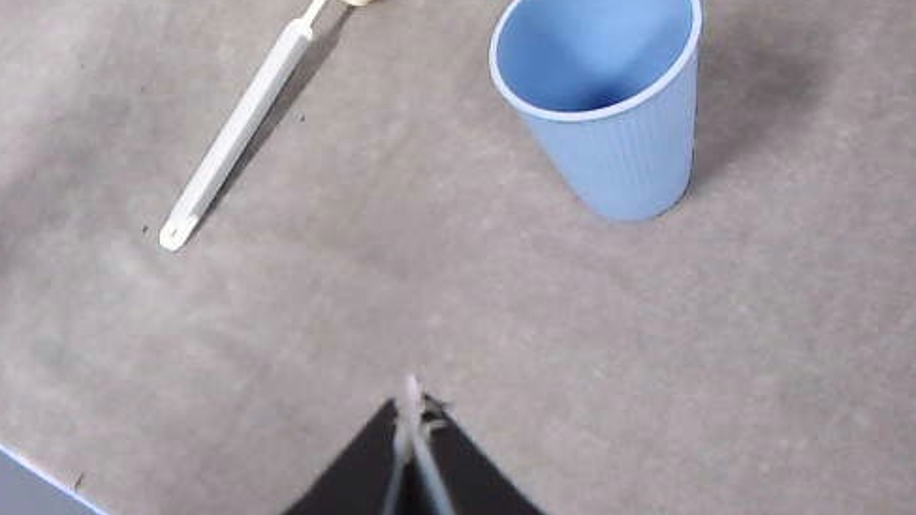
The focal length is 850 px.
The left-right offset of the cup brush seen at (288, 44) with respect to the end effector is 7 centimetres to the left.
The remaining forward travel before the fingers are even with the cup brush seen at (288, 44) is 42 centimetres.
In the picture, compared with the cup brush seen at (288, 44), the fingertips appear lower.
